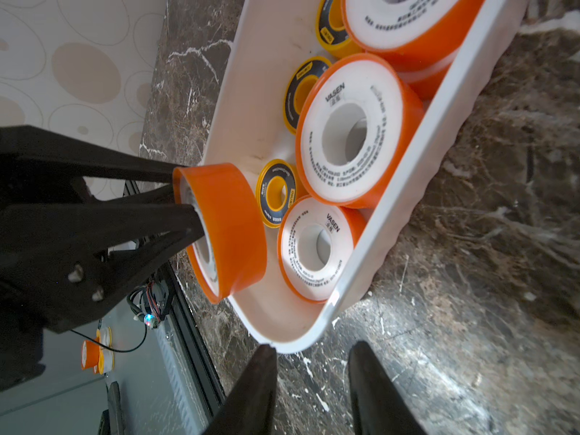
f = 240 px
Prompt: If you flipped this picture across its horizontal axis, on which side of the sealing tape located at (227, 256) would the orange-rimmed spool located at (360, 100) be: left or right?
Response: right

Prompt: Were the orange-rimmed spool swapped with the sealing tape, would the orange-rimmed spool move toward the right side of the frame?
Response: no

Prompt: Which of the sealing tape or the orange-rimmed spool sits with a smaller gap to the image's lower border?
Response: the sealing tape

